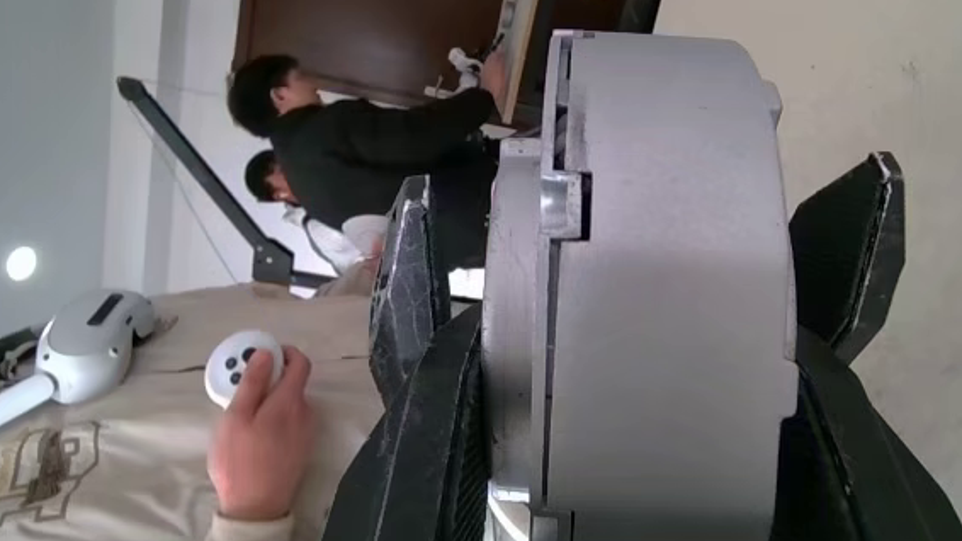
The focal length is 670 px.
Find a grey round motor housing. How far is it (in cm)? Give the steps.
Pixel: (668, 325)
Opposite edges: (536, 324), (794, 355)
Size in pixels = sqrt((794 - 536)**2 + (355 - 324)**2) = 260 px
Actual size ~ 2.6 cm
Distance from the camera = focal length * actual size / size in pixels = 670 * 2.6 / 260 = 6.7 cm
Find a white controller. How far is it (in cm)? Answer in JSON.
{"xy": [243, 364], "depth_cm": 52.7}
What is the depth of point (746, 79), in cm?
8.1
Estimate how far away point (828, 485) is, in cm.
6.5
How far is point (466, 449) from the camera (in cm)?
6.8
